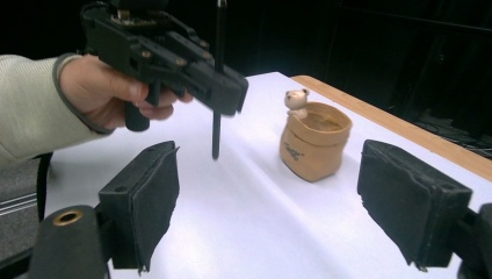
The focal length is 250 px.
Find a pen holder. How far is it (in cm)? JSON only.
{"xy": [315, 135], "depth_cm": 28.3}
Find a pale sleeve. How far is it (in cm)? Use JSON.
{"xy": [42, 127], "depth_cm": 23.5}
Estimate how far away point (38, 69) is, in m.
0.23
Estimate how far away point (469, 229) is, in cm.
6.0
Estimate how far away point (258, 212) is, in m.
0.28
